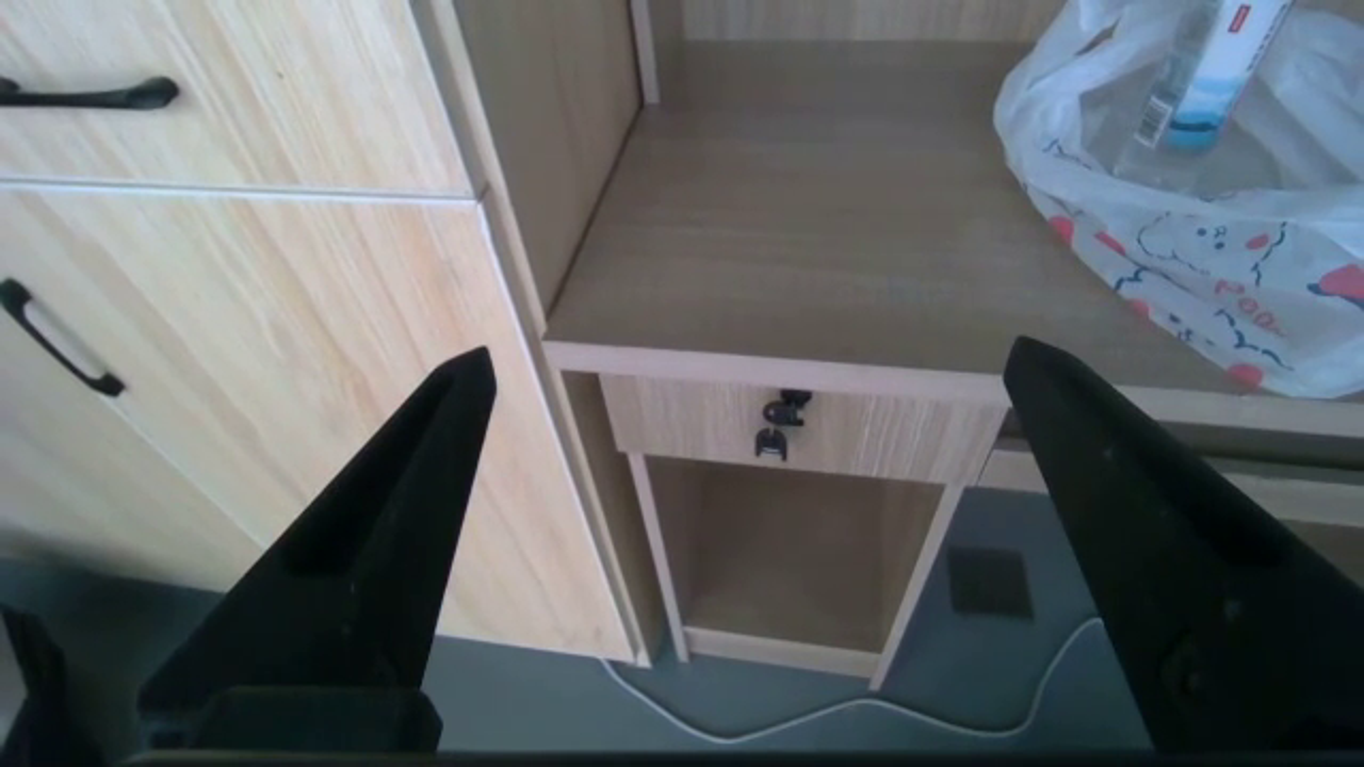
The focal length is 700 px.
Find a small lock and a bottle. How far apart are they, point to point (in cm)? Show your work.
Small lock: pixel (770, 444), depth ~ 50.5 cm
Bottle: pixel (1181, 103), depth ~ 46.8 cm
Gap in the image plane ~ 35.9 cm
Depth gap = 50.5 - 46.8 = 3.7 cm
Straight-line distance = sqrt(gap in the image plane**2 + depth gap**2) = sqrt(35.9**2 + 3.7**2) = 36.1 cm
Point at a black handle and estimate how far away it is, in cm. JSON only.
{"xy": [111, 382], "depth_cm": 58.2}
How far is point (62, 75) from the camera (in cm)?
37.0
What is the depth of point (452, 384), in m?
0.120
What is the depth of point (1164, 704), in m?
0.090
